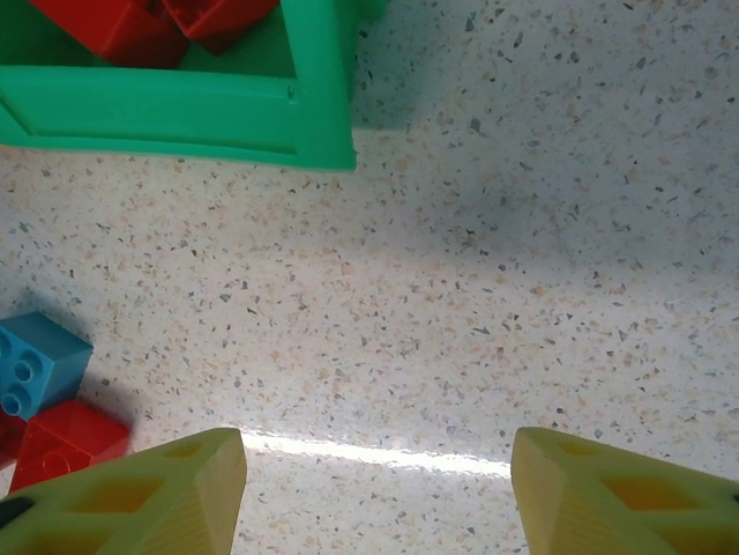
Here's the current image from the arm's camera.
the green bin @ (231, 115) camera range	12.3 centimetres.
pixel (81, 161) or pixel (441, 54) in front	Pixel (441, 54).
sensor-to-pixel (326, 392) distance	17.1 centimetres.
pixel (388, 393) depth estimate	16.6 centimetres.
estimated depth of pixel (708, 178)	13.5 centimetres.
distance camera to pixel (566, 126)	14.1 centimetres.
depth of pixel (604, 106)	13.8 centimetres.
